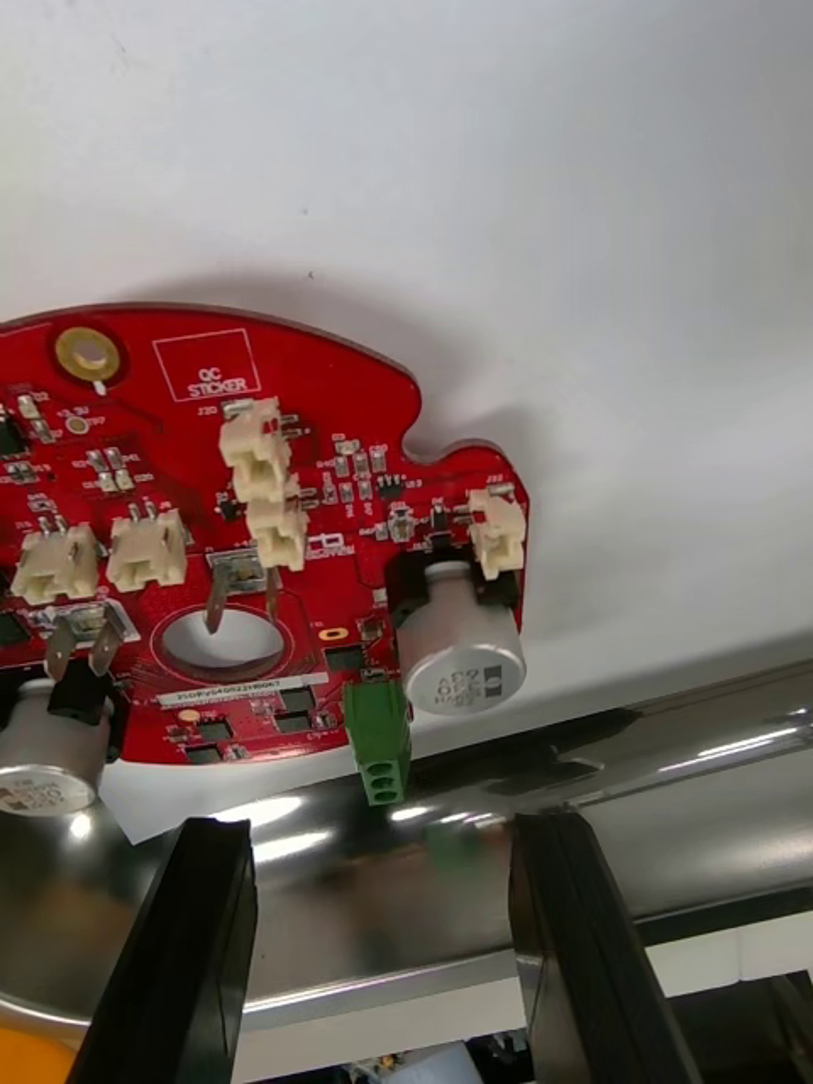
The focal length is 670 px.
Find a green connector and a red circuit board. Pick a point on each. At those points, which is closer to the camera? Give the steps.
Green connector: pixel (376, 724), depth ≈ 10.6 cm
Red circuit board: pixel (165, 409), depth ≈ 7.1 cm
Depths: 7.1 < 10.6
Closer: red circuit board
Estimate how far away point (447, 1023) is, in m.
0.21
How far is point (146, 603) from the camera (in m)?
0.09
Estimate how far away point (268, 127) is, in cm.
7.0
